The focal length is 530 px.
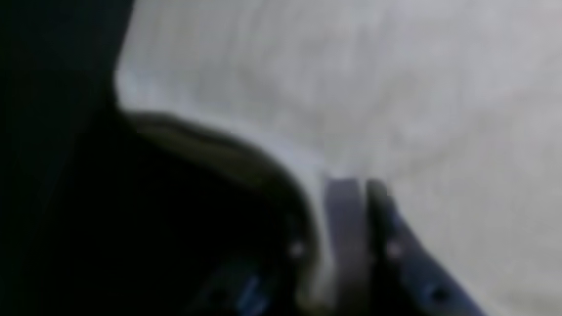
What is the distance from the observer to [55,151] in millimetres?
185

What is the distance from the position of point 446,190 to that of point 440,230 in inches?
0.73

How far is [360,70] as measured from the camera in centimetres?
23.0

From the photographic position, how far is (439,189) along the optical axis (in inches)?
8.81

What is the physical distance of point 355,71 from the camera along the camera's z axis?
22.9cm

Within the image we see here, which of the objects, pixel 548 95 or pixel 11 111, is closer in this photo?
pixel 11 111

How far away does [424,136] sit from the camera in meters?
0.228

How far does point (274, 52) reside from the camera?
0.221m

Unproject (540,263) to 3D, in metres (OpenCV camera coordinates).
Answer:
(0.118, 0.047, 0.228)

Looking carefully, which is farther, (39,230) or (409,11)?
(409,11)

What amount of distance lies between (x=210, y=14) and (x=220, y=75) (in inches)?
1.02

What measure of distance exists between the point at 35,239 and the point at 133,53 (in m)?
0.074

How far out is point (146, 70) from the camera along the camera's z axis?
20.4cm

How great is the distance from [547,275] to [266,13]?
16.8 centimetres

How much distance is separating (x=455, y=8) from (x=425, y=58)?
0.035 metres

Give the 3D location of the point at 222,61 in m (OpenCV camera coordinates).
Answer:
(-0.021, -0.036, 0.214)

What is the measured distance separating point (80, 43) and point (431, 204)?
0.146m

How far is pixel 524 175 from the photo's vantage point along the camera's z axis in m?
0.240

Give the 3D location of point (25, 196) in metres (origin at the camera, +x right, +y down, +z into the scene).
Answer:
(-0.080, 0.013, 0.177)

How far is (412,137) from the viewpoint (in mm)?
227
